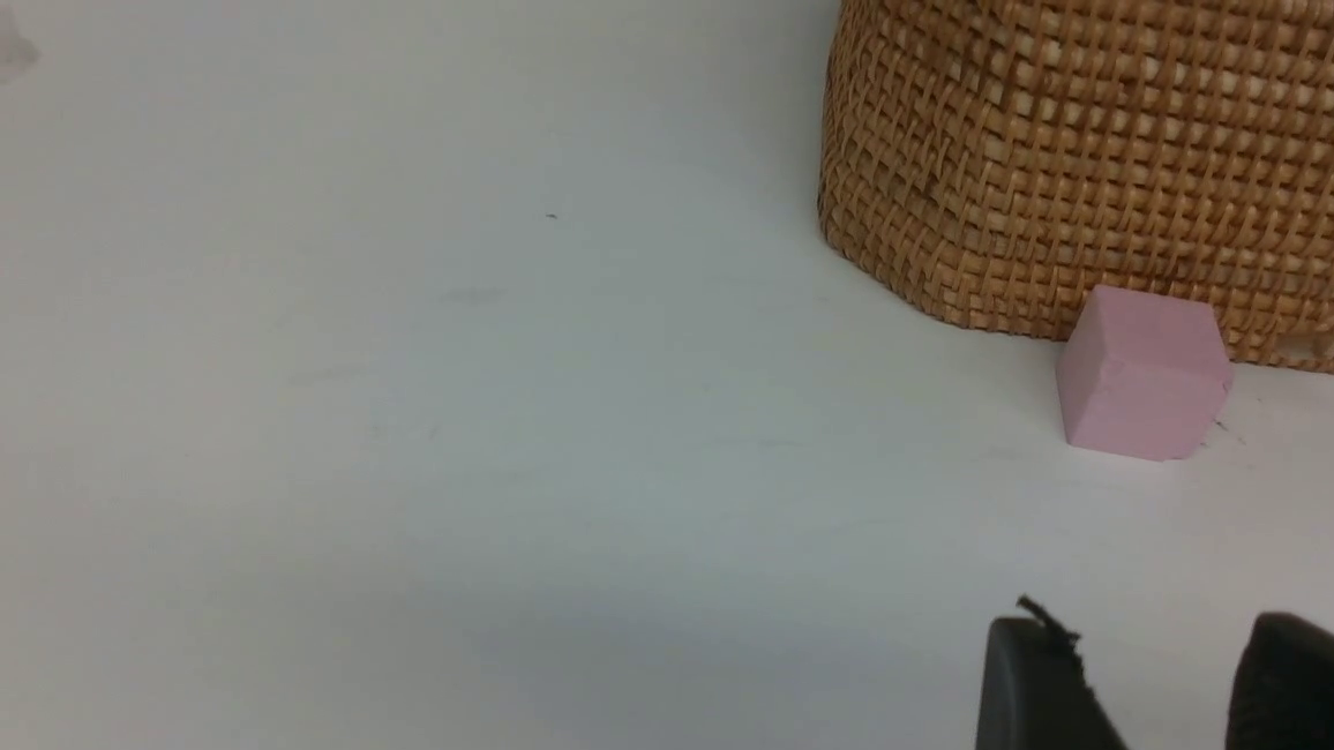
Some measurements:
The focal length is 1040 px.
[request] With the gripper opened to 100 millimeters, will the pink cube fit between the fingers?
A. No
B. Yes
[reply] B
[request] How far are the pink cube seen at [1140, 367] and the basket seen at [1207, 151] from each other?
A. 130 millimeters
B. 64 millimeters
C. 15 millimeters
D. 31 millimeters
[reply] B
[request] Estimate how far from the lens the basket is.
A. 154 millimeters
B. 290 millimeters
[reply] B
